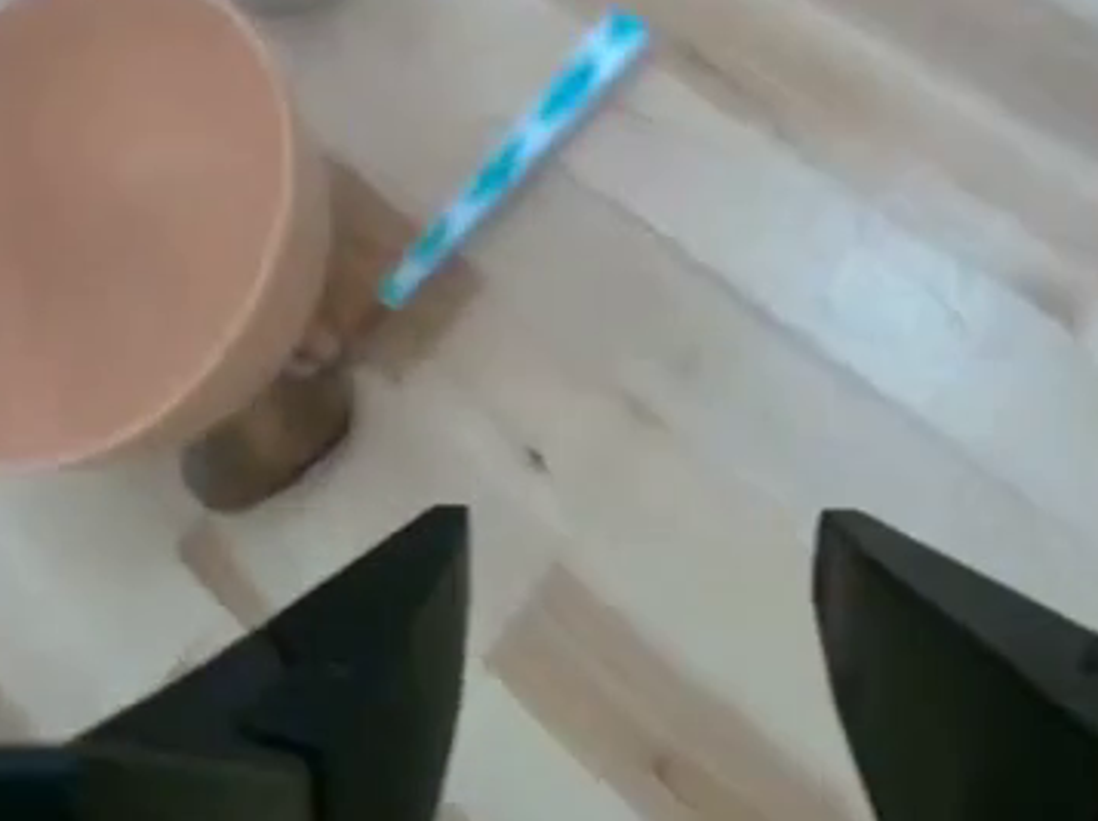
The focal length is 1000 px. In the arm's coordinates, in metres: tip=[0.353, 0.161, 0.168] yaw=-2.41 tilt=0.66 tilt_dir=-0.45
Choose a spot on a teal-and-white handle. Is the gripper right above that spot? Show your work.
Teal-and-white handle: at (616, 44)
Where the gripper would land: (775, 598)
Error right in the image ≈ -0.040 m
Error up in the image ≈ 0.171 m
Image right, in the arm's axes = (cos(yaw), sin(yaw)) = (cos(-2.41), sin(-2.41)) = (-0.744, -0.668)
Image up, in the arm's axes = (-sin(yaw), cos(yaw)) = (0.668, -0.744)
Move = error right · image right + error up · image up = -0.040 · (-0.744, -0.668) + 0.171 · (0.668, -0.744) = (0.144, -0.101) m
Goal = tip + move = (0.353, 0.161) + (0.144, -0.101) = (0.497, 0.060) m
Distance to move = √(0.144² + (-0.101)²) = 0.176 m
Lined up (within 0.02 m)? 0.176 ≥ 0.02, so no
